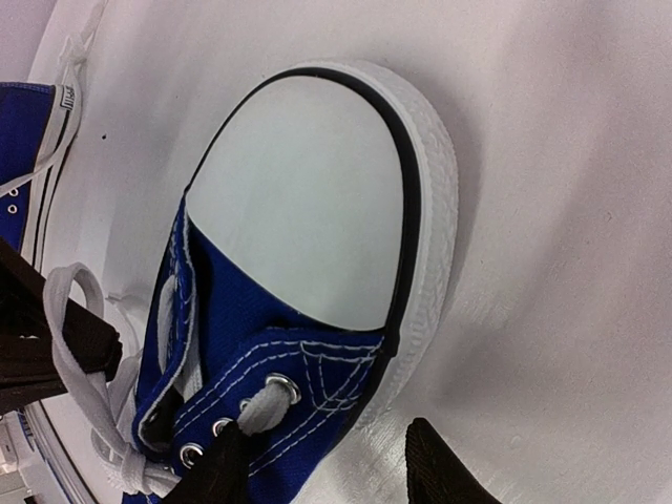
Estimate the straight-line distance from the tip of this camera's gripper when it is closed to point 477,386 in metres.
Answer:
0.043

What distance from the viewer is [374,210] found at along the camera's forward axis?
6.8 cm

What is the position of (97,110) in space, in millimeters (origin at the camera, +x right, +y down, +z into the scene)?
(-167, -102, 211)

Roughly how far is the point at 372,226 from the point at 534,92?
0.066 m

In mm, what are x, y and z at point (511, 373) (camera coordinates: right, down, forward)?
(52, 34, 89)

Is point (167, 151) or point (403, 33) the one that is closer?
point (403, 33)

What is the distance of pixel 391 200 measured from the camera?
68 millimetres

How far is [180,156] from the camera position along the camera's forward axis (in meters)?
0.157

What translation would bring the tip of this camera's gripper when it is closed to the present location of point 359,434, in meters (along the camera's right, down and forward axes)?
(0.008, 0.011, 0.019)

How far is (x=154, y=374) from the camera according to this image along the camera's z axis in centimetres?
10.9

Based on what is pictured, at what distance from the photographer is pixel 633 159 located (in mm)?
71

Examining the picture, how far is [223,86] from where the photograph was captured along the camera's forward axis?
14.3 cm

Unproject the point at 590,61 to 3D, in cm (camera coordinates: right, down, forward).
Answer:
(7.5, -5.4, 7.4)

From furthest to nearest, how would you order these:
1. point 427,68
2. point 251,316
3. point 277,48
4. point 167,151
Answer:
point 167,151 > point 277,48 > point 427,68 > point 251,316

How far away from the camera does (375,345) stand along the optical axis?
73 mm

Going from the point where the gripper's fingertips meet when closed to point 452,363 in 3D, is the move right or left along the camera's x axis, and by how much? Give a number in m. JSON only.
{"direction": "right", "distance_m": 0.034}

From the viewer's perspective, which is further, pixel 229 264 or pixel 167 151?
pixel 167 151

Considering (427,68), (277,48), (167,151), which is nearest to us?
(427,68)

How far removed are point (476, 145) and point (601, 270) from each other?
49 mm

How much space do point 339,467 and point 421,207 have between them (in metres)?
0.101

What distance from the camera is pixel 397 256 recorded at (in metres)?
0.070

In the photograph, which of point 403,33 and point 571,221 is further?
point 403,33

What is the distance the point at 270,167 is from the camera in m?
0.075

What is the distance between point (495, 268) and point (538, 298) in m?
0.015

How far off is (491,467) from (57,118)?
0.333 m

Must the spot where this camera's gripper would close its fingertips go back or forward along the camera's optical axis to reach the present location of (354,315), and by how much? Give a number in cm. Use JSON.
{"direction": "back", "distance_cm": 2.4}

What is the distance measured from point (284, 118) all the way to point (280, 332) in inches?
1.78
